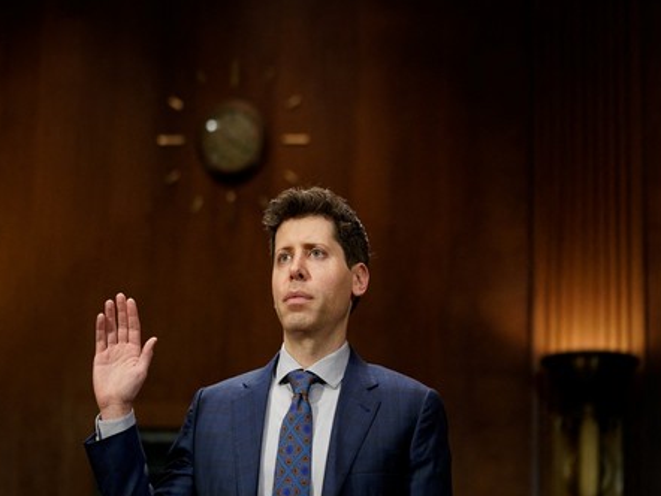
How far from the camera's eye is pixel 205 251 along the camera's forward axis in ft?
21.9

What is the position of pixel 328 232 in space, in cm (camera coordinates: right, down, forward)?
(0, -3, 274)

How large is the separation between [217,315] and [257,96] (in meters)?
1.11

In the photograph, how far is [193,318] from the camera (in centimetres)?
660

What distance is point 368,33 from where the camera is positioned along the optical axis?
676 centimetres

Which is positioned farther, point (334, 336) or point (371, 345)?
point (371, 345)

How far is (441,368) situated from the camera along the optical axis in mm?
6388

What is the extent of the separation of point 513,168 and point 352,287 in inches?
154

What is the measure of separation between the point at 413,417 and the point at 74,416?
13.9ft

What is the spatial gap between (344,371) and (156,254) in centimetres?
410

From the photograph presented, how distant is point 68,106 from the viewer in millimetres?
6879

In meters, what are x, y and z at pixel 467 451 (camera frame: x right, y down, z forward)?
(0.63, 0.94, 6.29)

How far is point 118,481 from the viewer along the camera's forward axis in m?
2.48

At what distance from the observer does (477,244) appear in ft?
21.3

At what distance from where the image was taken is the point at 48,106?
6.89m

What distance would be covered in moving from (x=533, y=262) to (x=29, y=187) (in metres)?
2.53

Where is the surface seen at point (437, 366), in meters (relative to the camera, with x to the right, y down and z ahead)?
(0.50, 0.56, 6.40)

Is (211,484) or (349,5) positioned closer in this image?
(211,484)

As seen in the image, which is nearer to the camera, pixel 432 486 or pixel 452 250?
pixel 432 486

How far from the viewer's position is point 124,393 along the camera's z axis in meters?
2.52

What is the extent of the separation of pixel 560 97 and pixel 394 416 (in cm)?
418
